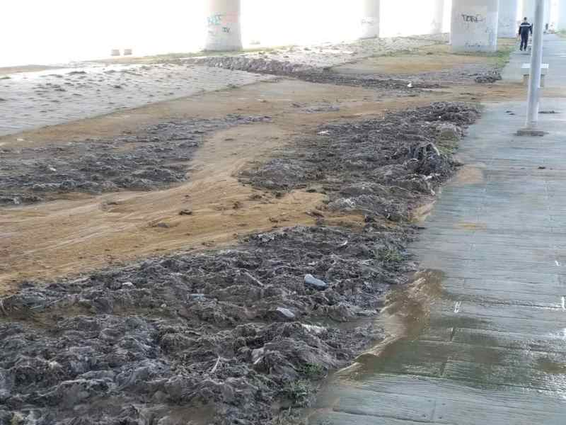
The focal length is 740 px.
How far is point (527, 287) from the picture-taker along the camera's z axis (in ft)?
19.3

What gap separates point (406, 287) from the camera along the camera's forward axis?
19.5 feet

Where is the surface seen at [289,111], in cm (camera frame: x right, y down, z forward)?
(15, -229, 1673)

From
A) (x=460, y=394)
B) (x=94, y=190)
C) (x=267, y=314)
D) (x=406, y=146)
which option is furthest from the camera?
(x=406, y=146)

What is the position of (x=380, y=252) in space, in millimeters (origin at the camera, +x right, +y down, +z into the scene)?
(880, 359, 6609)

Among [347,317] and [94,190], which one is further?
[94,190]

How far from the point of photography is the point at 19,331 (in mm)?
4926

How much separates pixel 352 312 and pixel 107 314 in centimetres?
177

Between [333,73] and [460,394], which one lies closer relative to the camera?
[460,394]

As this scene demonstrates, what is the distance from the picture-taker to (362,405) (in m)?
4.12

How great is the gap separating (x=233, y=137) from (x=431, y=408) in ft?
31.4

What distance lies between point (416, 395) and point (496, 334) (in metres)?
1.08

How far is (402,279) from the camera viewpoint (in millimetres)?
6082

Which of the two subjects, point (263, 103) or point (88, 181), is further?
point (263, 103)

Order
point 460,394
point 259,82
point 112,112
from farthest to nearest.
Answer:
1. point 259,82
2. point 112,112
3. point 460,394

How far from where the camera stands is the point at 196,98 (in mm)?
19281

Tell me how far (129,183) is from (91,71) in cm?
1602

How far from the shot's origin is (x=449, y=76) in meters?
25.7

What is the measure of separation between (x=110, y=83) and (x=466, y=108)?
1071 centimetres

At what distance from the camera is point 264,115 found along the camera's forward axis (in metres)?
16.0

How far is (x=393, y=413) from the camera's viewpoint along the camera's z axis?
4.02 meters

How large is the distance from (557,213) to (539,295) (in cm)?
256

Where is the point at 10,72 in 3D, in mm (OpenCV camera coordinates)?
(-9109, -4667, 24578)
